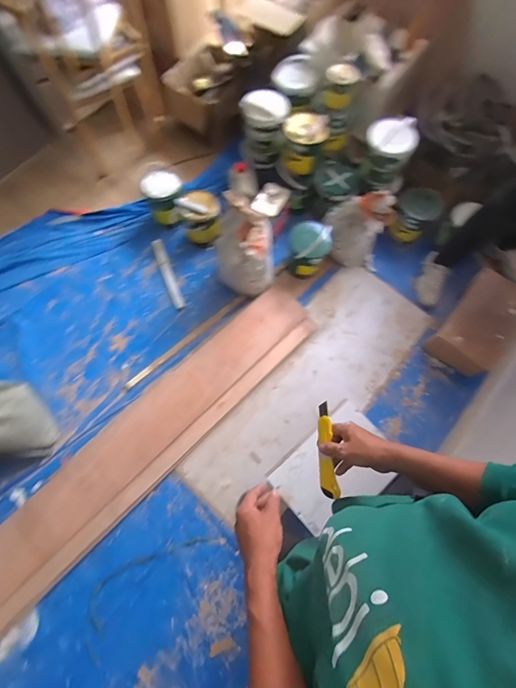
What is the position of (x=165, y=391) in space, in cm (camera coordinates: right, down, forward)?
(-41.0, 21.2, 155.5)

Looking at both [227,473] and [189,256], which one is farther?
[189,256]

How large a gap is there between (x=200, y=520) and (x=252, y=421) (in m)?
0.442

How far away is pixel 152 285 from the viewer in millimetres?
1650

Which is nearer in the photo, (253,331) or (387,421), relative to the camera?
(387,421)

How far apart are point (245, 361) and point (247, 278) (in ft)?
1.276

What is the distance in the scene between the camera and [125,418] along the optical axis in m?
1.452

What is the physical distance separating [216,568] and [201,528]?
16.1 centimetres

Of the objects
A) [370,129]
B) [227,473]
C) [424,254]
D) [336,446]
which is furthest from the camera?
[424,254]

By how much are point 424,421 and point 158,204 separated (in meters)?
1.522

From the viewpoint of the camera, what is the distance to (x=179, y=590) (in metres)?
1.373

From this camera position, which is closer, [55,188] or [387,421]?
[387,421]

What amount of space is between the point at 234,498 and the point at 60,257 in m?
1.427

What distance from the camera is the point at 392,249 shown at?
5.639 ft

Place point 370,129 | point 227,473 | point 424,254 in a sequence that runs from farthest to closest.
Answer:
point 424,254 → point 370,129 → point 227,473

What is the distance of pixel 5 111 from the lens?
1.609 m

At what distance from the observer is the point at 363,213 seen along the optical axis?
1554 millimetres

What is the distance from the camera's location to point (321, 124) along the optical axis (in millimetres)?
1535

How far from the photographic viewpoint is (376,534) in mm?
359

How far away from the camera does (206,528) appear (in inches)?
55.52

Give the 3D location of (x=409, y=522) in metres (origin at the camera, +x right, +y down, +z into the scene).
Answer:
(0.155, 0.183, 0.360)

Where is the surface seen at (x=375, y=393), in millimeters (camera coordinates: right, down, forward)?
(513, 216, 1527)

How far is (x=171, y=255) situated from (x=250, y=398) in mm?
801
